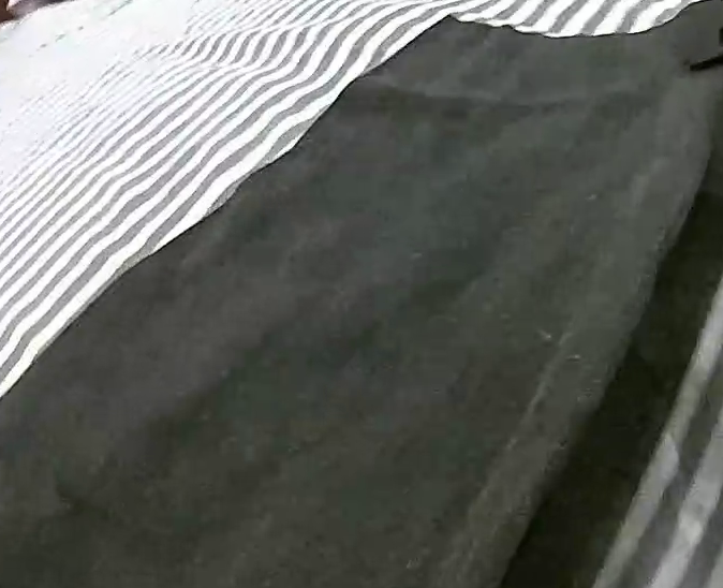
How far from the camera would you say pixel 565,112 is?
26 cm

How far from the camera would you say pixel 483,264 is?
20 cm

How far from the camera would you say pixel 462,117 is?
27 cm

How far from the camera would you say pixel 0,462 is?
20 cm

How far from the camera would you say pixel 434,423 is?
16 cm

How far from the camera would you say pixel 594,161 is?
23 cm

